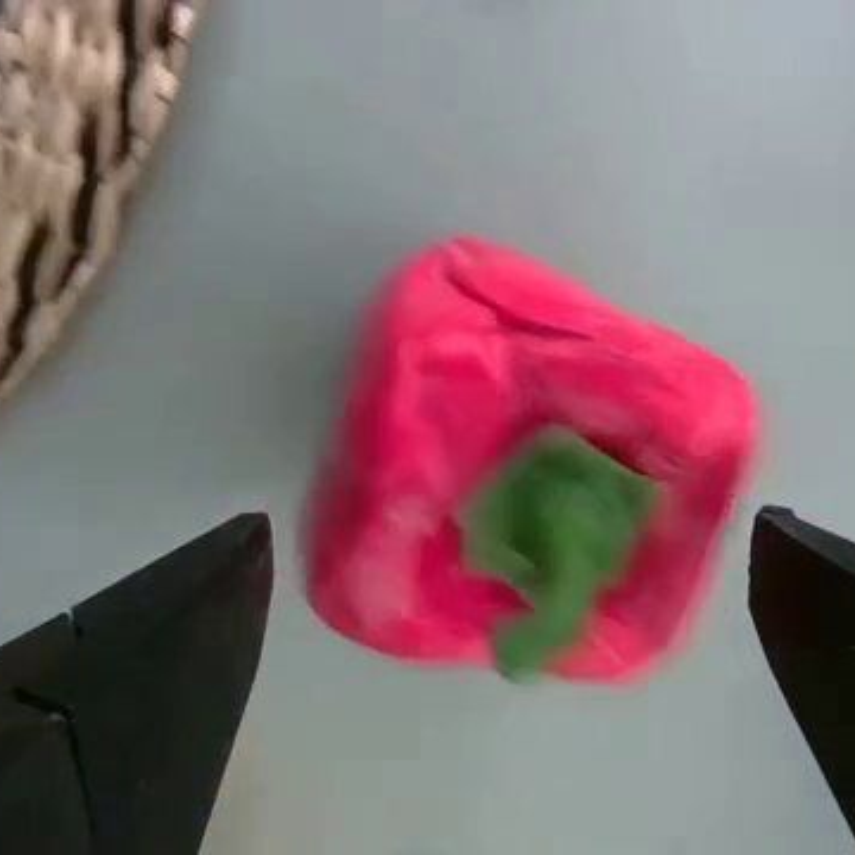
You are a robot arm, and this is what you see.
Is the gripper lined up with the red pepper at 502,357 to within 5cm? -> yes
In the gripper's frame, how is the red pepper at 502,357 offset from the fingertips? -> left 0.3cm, up 2.4cm and forward 1.7cm
